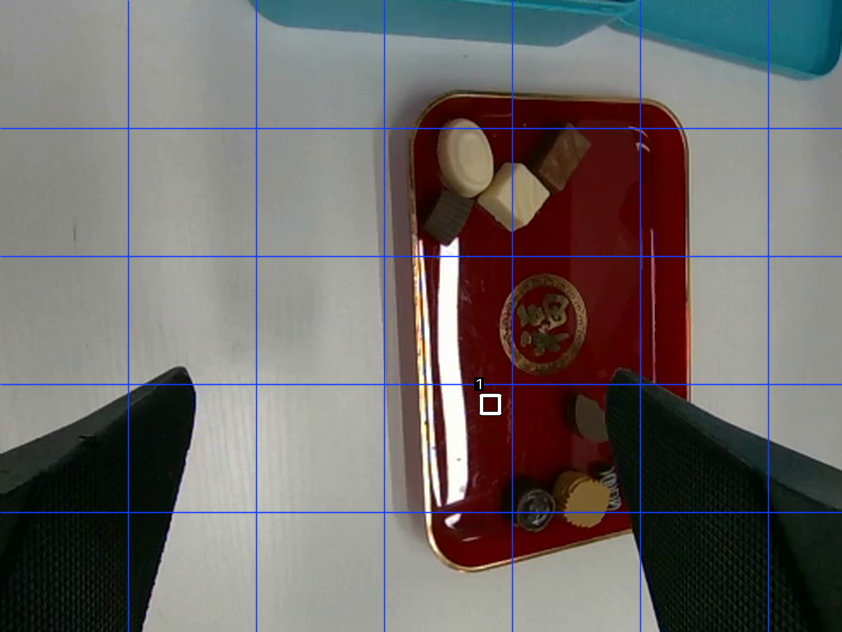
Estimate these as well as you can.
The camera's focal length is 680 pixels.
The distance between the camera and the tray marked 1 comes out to 35.8 centimetres.
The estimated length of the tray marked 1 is 24.0 centimetres.
